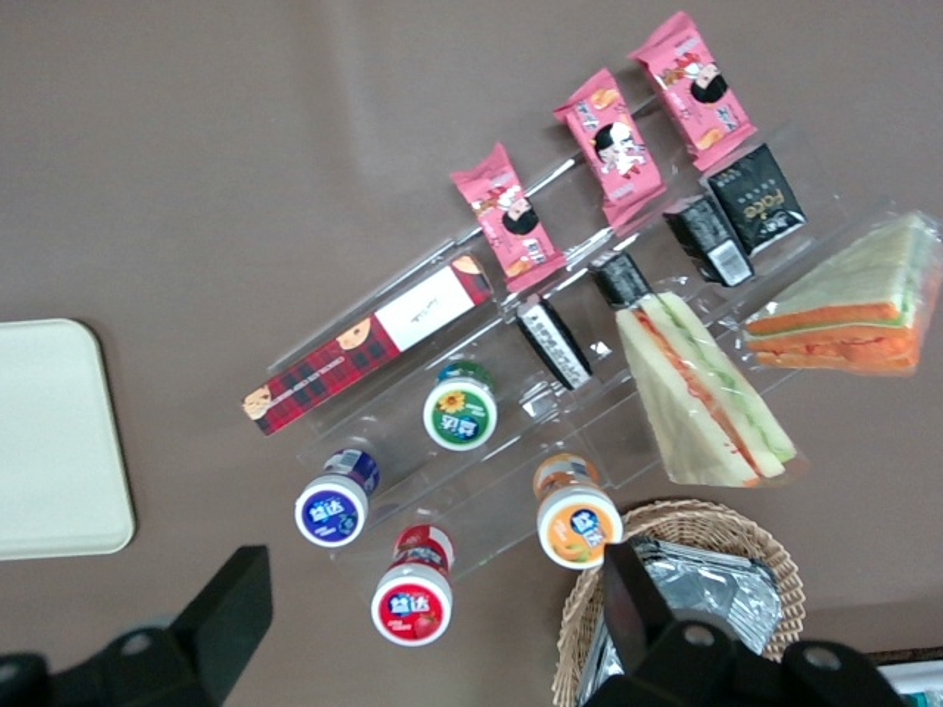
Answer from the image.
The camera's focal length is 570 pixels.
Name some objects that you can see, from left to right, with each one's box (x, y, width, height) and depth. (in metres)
- white tray: [0, 320, 134, 240], 0.629 m
- red plaid cookie box: [243, 255, 249, 181], 0.470 m
- clear plastic display rack: [270, 102, 598, 496], 0.615 m
- pink snack packet: [451, 143, 115, 150], 0.497 m
- small black box: [517, 295, 75, 95], 0.440 m
- orange lidded bottle: [533, 452, 90, 118], 0.374 m
- wicker basket: [553, 499, 251, 208], 0.588 m
- pink snack packet: [554, 69, 112, 158], 0.483 m
- silver foil packet: [578, 536, 204, 170], 0.543 m
- small black box: [589, 250, 62, 59], 0.432 m
- wrapped sandwich: [616, 293, 181, 193], 0.358 m
- pink snack packet: [629, 12, 127, 159], 0.473 m
- small black box: [663, 196, 91, 91], 0.423 m
- small black box: [707, 144, 99, 111], 0.440 m
- wrapped sandwich: [746, 212, 197, 162], 0.330 m

